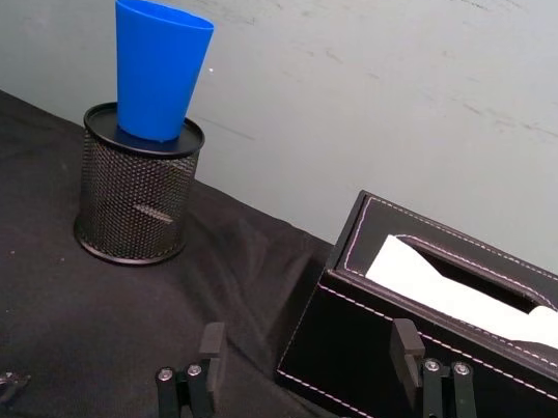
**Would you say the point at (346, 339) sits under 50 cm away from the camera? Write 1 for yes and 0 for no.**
1

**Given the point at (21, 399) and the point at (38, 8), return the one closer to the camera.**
point at (21, 399)

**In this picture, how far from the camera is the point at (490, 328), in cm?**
21.1

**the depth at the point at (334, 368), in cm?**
23.7

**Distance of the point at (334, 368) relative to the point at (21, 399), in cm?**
16.4

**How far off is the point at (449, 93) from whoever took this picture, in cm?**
60.6

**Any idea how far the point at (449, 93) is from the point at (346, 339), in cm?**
50.2

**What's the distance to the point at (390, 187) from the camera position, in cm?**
69.4

